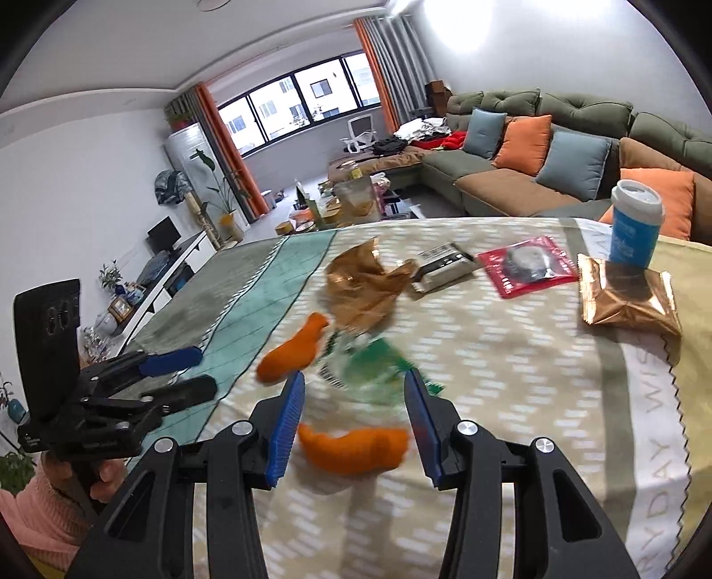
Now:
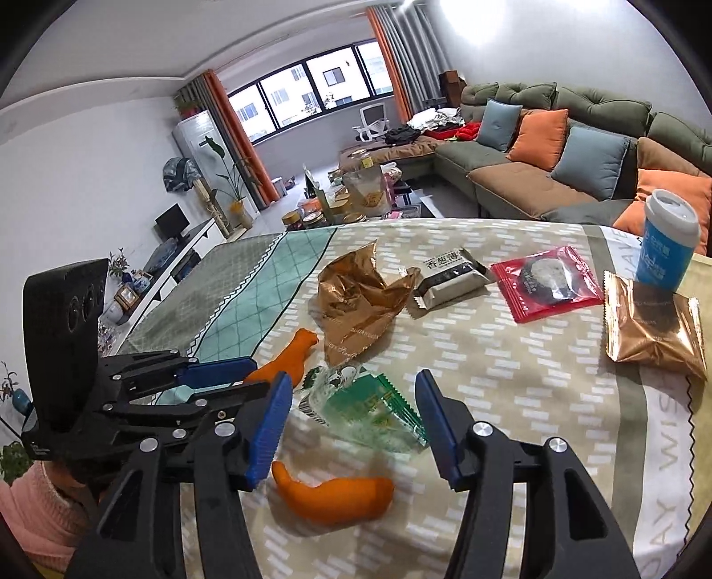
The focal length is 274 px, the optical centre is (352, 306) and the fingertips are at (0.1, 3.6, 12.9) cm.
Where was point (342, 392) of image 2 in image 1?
[357, 358]
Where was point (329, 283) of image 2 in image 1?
[336, 275]
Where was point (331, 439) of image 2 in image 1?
[349, 403]
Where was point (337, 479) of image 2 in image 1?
[358, 430]
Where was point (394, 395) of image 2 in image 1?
[402, 359]
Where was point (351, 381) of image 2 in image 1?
[364, 346]
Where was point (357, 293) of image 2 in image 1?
[362, 281]
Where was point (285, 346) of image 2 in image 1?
[298, 331]
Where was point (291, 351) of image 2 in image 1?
[303, 334]
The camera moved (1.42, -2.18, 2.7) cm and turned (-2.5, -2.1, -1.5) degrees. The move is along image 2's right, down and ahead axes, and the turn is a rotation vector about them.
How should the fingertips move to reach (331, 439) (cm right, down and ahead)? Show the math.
Same point in image 1: (349, 403)
Lens distortion: too large to triangulate
Depth ≈ 14.5 cm
Right of the camera ≈ -1.2 cm
Down from the camera ≈ 7.7 cm
From the fingertips = (right, down, depth) - fingertips = (-1.2, 7.7, 14.5) - (0.1, 3.6, 12.9) = (-1.3, 4.1, 1.6) cm
Is that point where the fingertips would close? no
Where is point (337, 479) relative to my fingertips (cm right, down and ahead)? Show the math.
Same point in image 1: (358, 430)
Lens distortion: too large to triangulate
Depth ≈ 11.2 cm
Right of the camera ≈ -0.7 cm
Down from the camera ≈ 8.2 cm
From the fingertips = (right, down, depth) - fingertips = (-0.7, 8.2, 11.2) - (0.1, 3.6, 12.9) = (-0.8, 4.6, -1.7) cm
Is that point where the fingertips would close? no
